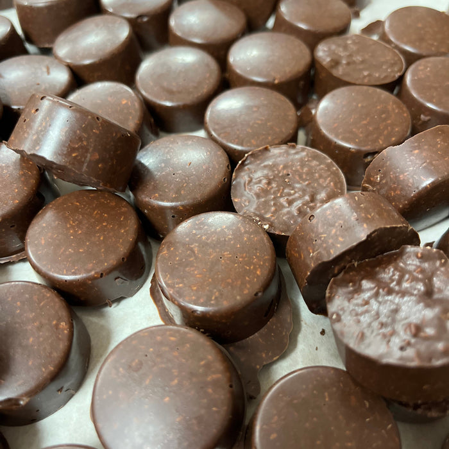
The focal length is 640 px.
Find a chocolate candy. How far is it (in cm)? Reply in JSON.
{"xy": [321, 414], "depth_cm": 12.9}
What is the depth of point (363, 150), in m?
0.166
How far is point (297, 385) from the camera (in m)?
0.133
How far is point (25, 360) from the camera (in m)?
0.138
